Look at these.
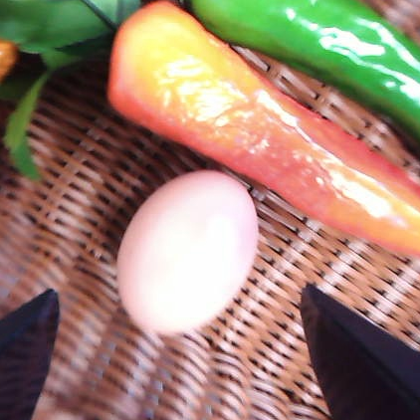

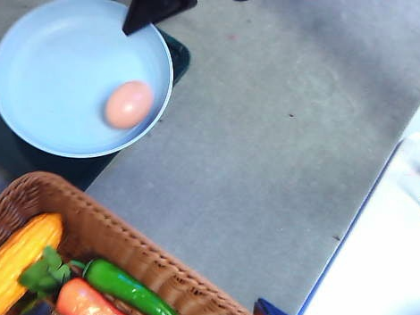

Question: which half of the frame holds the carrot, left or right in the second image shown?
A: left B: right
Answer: A

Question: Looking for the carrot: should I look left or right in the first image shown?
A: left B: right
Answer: B

